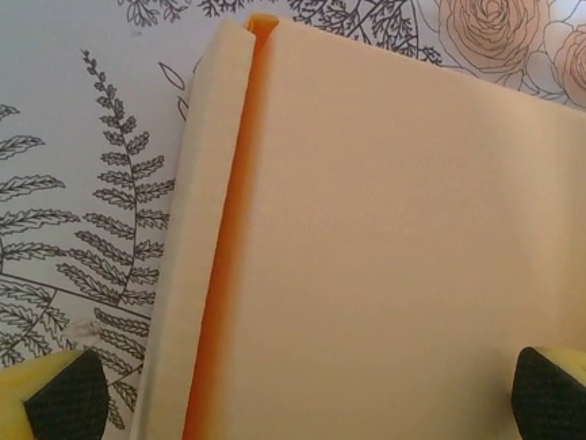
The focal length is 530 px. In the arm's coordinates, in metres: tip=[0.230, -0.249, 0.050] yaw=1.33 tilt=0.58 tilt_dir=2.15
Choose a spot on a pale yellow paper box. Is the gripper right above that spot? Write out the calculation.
Pale yellow paper box: at (394, 221)
Going straight down, the gripper lands at: (311, 373)
Gap right in the picture ~ 0.015 m
Gap up in the picture ~ 0.026 m
Picture right, in the arm's axes = (cos(yaw), sin(yaw)) = (cos(1.33), sin(1.33)) = (0.238, 0.971)
Picture up, in the arm's axes = (-sin(yaw), cos(yaw)) = (-0.971, 0.238)
Move = gap right * picture right + gap up * picture up = 0.015 * (0.238, 0.971) + 0.026 * (-0.971, 0.238) = (-0.022, 0.021) m
Target = tip + move = (0.230, -0.249) + (-0.022, 0.021) = (0.208, -0.228) m
Length of the move = sqrt((-0.022)**2 + 0.021**2) = 0.030 m
Lined up (within 0.02 m)? 0.030 >= 0.02, so no
